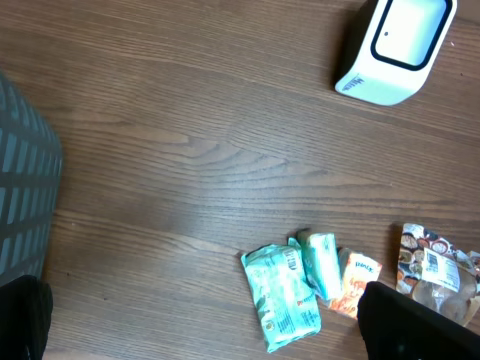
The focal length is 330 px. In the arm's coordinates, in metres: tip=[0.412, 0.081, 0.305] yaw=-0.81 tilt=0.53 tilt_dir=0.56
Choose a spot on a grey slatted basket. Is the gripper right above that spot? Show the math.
Grey slatted basket: at (3, 193)
Where the gripper would land: (171, 222)
Gap right in the image: about -0.114 m
Gap up in the image: about 0.031 m
Image right, in the arm's axes = (cos(yaw), sin(yaw)) = (cos(-0.81), sin(-0.81)) = (0.689, -0.724)
Image up, in the arm's axes = (-sin(yaw), cos(yaw)) = (0.724, 0.689)
Move = gap right * image right + gap up * image up = -0.114 * (0.689, -0.724) + 0.031 * (0.724, 0.689) = (-0.056, 0.104) m
New position = tip + move = (0.412, 0.081) + (-0.056, 0.104) = (0.356, 0.185) m
Length of the move = sqrt((-0.056)^2 + 0.104^2) = 0.118 m
Lined up (within 0.02 m)? 0.118 >= 0.02, so no
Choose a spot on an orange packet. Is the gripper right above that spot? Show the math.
Orange packet: at (361, 268)
Where the gripper would land: (171, 222)
Gap right in the image: about 0.231 m
Gap up in the image: about -0.053 m
Image right, in the arm's axes = (cos(yaw), sin(yaw)) = (cos(-0.81), sin(-0.81)) = (0.689, -0.724)
Image up, in the arm's axes = (-sin(yaw), cos(yaw)) = (0.724, 0.689)
Move = gap right * image right + gap up * image up = 0.231 * (0.689, -0.724) + (-0.053) * (0.724, 0.689) = (0.121, -0.204) m
New position = tip + move = (0.412, 0.081) + (0.121, -0.204) = (0.533, -0.123) m
Length of the move = sqrt(0.121^2 + (-0.204)^2) = 0.237 m
Lined up (within 0.02 m)? 0.237 >= 0.02, so no
